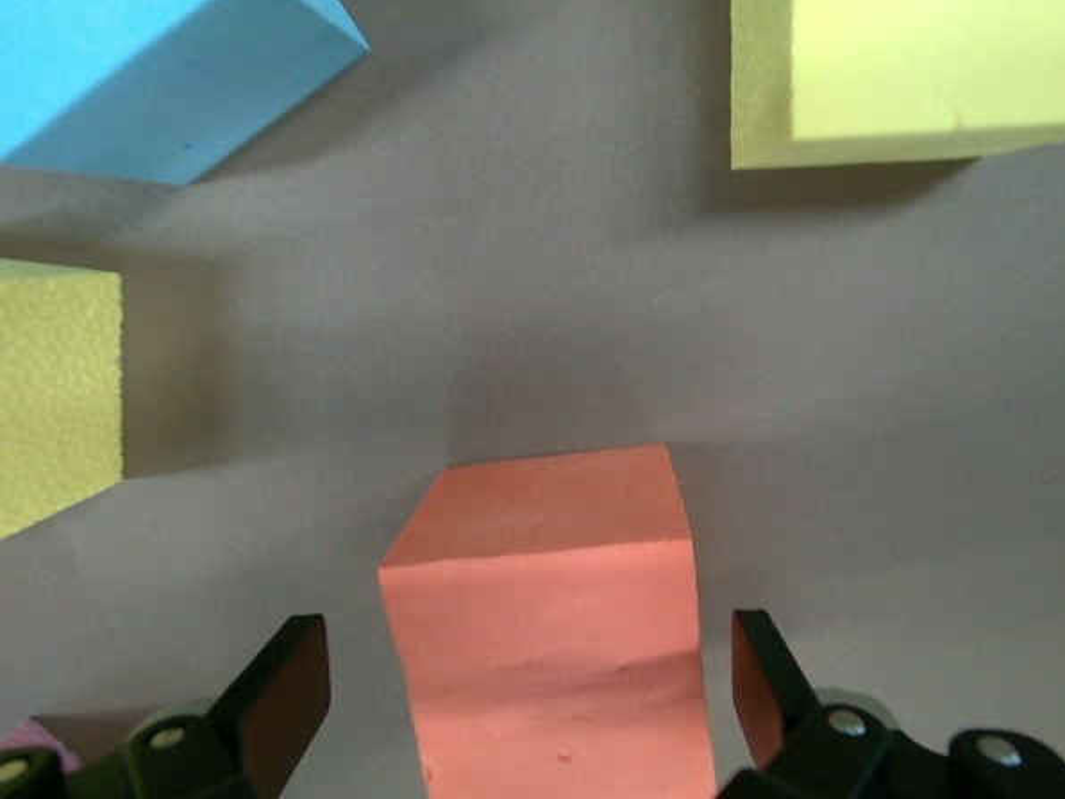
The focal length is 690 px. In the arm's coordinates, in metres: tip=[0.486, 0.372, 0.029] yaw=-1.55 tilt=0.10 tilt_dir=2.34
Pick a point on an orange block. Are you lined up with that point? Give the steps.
Orange block: pixel (544, 613)
Going straight down, the gripper lands at: (530, 624)
Offset right in the image ≈ 0.006 m
Offset up in the image ≈ 0.020 m
Image right, in the arm's axes = (cos(yaw), sin(yaw)) = (cos(-1.55), sin(-1.55)) = (0.021, -1.000)
Image up, in the arm's axes = (-sin(yaw), cos(yaw)) = (1.000, 0.021)
Move = offset right × image right + offset up × image up = 0.006 × (0.021, -1.000) + 0.020 × (1.000, 0.021) = (0.020, -0.006) m
Goal = tip + move = (0.486, 0.372) + (0.020, -0.006) = (0.506, 0.366) m
Distance to move = √(0.020² + (-0.006)²) = 0.021 m
Lined up (within 0.02 m)? 0.021 ≥ 0.02, so no
